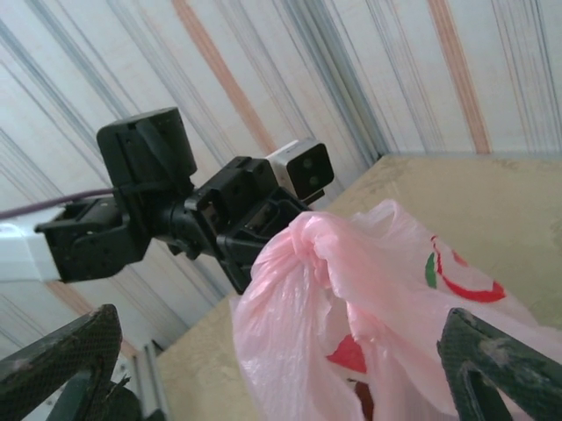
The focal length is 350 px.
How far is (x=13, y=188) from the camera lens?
0.616m

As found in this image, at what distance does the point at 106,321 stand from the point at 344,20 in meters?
0.832

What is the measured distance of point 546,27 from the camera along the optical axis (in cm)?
48.8

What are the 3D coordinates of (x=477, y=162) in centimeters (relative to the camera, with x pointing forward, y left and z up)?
(65.5, -37.8, 8.7)

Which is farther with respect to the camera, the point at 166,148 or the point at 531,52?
the point at 531,52

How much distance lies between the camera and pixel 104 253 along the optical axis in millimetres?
300

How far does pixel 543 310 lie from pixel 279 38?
717 mm

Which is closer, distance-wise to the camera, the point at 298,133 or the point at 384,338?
the point at 384,338

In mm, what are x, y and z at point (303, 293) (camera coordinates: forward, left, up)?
(194, -14, -48)

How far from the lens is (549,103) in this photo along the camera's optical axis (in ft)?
1.795

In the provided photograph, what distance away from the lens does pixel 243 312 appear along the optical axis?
201 millimetres

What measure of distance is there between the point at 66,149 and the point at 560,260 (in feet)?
2.591

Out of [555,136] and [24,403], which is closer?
[24,403]

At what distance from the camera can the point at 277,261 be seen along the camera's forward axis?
19.4 centimetres

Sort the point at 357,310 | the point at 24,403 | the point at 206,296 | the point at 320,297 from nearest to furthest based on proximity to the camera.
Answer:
the point at 24,403, the point at 357,310, the point at 320,297, the point at 206,296

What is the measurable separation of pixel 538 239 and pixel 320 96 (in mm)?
577

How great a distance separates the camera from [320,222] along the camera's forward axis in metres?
0.169

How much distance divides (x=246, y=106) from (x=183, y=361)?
1.797 feet

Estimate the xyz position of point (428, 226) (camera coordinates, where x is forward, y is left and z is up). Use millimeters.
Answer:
(582, -252, -31)

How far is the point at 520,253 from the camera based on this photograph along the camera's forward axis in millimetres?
445

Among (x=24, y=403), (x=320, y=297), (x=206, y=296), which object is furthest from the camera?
(x=206, y=296)

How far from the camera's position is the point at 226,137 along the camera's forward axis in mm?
778

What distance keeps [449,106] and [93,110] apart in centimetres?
69.8
